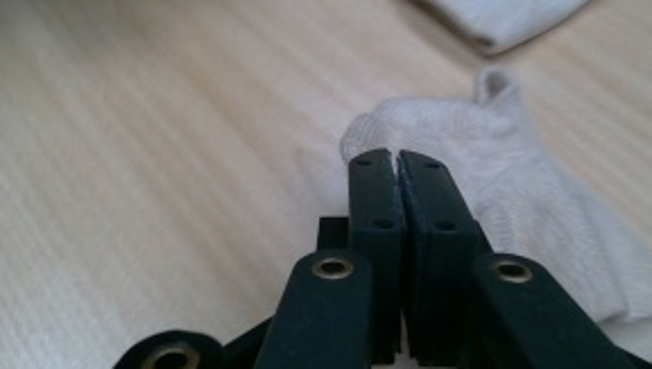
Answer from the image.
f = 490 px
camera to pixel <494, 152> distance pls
~158 millimeters
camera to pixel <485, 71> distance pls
~178 millimeters
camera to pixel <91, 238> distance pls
~148 millimeters
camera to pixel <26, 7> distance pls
~201 millimeters
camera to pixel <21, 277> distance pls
~141 millimeters
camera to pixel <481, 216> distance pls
~137 millimeters
